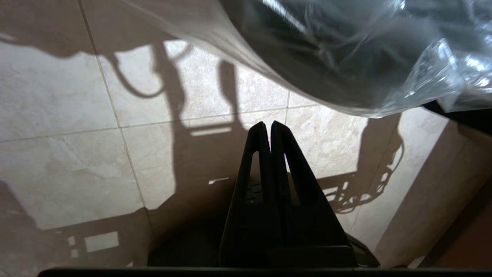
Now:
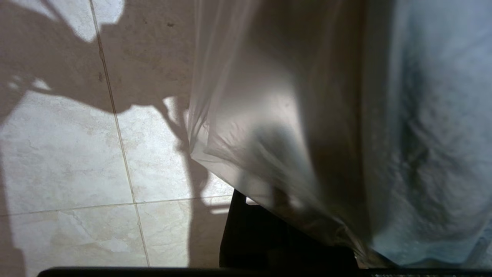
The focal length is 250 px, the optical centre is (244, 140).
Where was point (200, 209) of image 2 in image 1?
[180, 131]
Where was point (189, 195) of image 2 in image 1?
[169, 118]
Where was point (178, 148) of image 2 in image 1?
[154, 70]
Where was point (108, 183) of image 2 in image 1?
[93, 107]
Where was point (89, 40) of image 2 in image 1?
out of view
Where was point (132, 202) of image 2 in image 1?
[117, 126]
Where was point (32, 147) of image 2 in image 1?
[14, 71]
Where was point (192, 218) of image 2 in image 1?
[174, 141]
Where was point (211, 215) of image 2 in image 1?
[191, 137]
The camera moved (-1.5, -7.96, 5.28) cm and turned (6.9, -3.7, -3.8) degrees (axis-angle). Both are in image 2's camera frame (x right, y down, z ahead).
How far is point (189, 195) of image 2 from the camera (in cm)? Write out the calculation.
Same point in image 1: (169, 118)
Lens distortion: small
Corrected for the turn = (169, 118) rotated by (-6.9, 3.7, 3.8) degrees = (187, 144)
Shift in y = 144 - 195 = -51 px
Pixels from centre = 144 - 140 = 4 px
Depth = (focal length · move down - pixels from centre · move ahead) / shift = (250 · (-7.96) - 4 · 5.28) / (-51) = (-1990 - 21.12) / (-51) = -2011.12 / (-51) = 39.4 cm
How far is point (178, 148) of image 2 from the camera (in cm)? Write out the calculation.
Same point in image 1: (154, 70)
Lens distortion: small
Corrected for the turn = (154, 70) rotated by (-6.9, 3.7, 3.8) degrees = (178, 98)
Shift in y = 98 - 148 = -50 px
Pixels from centre = 98 - 140 = -42 px
Depth = (focal length · move down - pixels from centre · move ahead) / shift = (250 · (-7.96) - (-42) · 5.28) / (-50) = (-1990 - (-221.76)) / (-50) = -1768.24 / (-50) = 35.4 cm
